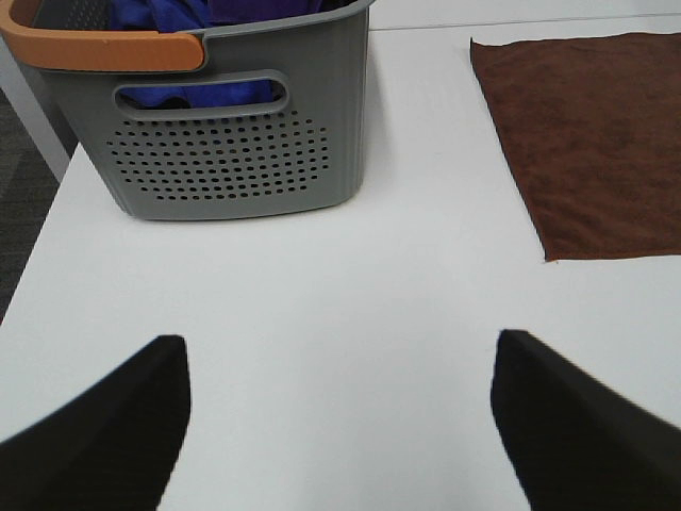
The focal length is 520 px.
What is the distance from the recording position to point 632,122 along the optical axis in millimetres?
546

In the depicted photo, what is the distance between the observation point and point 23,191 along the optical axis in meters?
1.624

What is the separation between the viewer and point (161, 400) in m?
0.103

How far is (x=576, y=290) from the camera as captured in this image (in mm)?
422

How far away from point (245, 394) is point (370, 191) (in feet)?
0.732

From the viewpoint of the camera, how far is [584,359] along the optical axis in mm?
384

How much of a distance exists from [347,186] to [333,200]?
0.059 ft

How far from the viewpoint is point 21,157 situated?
5.675 feet

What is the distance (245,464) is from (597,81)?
0.537 meters

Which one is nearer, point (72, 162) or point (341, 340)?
point (341, 340)

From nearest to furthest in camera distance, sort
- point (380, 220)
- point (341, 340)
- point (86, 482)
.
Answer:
point (86, 482) → point (341, 340) → point (380, 220)

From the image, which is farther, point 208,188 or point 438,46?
point 438,46

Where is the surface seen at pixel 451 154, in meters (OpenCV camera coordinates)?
(0.114, -0.078, 0.531)

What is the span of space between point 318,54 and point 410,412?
249mm

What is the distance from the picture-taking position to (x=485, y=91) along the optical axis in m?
0.594

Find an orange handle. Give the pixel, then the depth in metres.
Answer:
(108, 48), 0.326 metres

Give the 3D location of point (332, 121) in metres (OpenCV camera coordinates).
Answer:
(-0.005, -0.084, 0.398)

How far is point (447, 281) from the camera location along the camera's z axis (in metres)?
0.433

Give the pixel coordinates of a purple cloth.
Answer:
[201,14]
